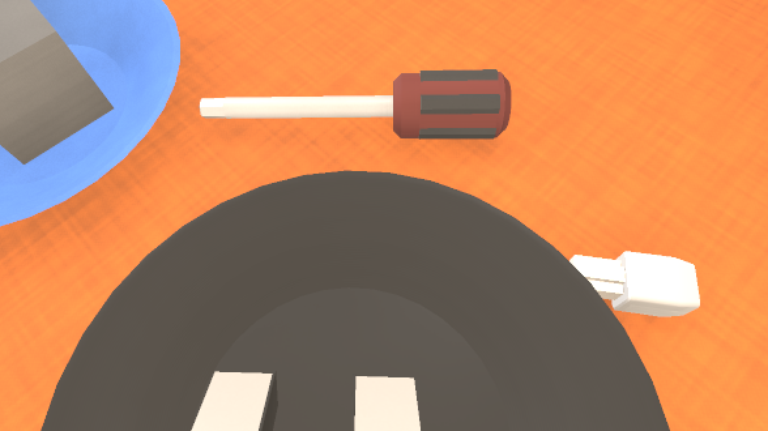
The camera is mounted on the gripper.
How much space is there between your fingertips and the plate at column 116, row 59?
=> about 0.188 m
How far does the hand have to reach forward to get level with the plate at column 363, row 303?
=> about 0.050 m
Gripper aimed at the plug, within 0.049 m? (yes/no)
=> no
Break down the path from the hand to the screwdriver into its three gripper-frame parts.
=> 0.028 m right, then 0.050 m up, then 0.092 m forward
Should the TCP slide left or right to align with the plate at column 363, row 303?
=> right
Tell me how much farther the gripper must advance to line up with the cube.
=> about 0.088 m
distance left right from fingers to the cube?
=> 0.116 m left
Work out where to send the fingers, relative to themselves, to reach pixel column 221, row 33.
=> 0.059 m left, then 0.070 m up, then 0.161 m forward
